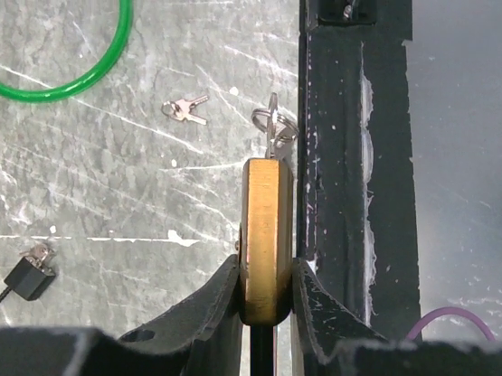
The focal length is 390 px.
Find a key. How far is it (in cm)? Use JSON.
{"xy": [182, 106], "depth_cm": 43.4}
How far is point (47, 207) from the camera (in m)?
0.410
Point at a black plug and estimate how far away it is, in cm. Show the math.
Pixel: (30, 277)
Edges: (3, 281), (31, 300)
Size in the image = sqrt((31 - 3)^2 + (300 - 281)^2) = 34 px
True size: about 3.3 cm
Depth = focal length * true size / size in the image = 390 * 3.3 / 34 = 37.9 cm
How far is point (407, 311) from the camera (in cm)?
39.6
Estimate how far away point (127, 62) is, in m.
0.445
